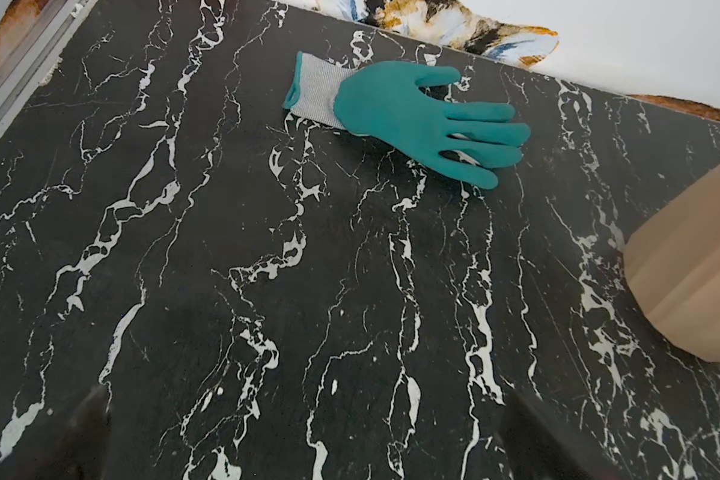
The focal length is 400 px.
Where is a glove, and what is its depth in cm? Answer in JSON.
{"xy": [373, 100], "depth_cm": 36.2}
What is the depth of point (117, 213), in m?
0.302
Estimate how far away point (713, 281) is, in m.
0.262
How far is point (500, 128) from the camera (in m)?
0.364
